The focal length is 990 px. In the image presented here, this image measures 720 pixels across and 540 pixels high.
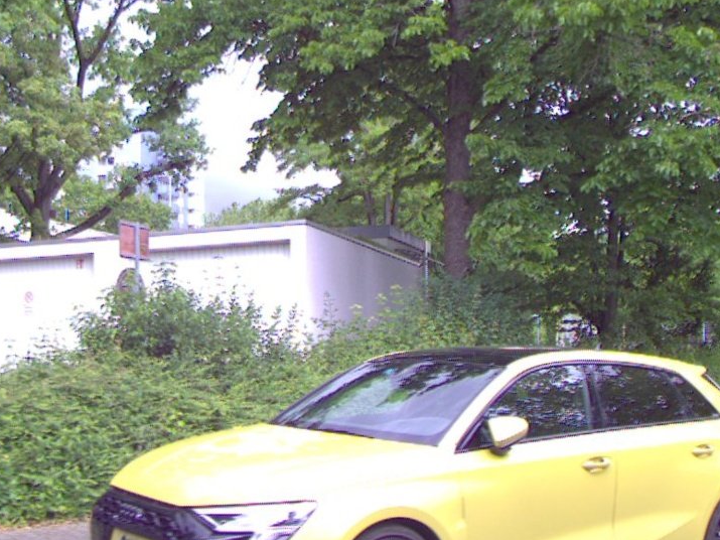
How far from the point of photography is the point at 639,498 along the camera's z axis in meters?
5.62

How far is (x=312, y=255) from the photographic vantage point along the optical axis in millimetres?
15076

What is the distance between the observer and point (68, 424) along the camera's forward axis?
7967mm

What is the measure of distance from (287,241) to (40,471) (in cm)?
736

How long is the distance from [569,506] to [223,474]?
1908 millimetres

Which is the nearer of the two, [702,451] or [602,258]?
[702,451]

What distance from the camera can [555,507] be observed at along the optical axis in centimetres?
517

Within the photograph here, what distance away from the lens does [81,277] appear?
15731mm

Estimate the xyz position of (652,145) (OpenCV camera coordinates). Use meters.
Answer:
(3.19, -1.32, 11.98)

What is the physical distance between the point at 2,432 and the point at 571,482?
15.6ft

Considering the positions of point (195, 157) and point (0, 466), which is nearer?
point (0, 466)

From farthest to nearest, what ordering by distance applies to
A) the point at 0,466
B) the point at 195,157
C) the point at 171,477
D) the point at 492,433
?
1. the point at 195,157
2. the point at 0,466
3. the point at 492,433
4. the point at 171,477

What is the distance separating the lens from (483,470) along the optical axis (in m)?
4.87

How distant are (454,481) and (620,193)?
29.3 feet

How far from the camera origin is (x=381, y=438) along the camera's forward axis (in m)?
4.77

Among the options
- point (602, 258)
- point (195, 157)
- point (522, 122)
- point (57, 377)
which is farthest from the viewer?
point (195, 157)

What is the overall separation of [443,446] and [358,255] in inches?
492

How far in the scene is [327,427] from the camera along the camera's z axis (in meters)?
4.94

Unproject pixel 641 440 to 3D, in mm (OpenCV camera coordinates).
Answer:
(1465, 880, 5586)

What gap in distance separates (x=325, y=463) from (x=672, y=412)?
244 cm

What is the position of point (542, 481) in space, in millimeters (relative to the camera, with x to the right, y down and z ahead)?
(882, 1016, 5118)

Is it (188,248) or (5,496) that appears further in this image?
(188,248)

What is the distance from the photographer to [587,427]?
5.45 m
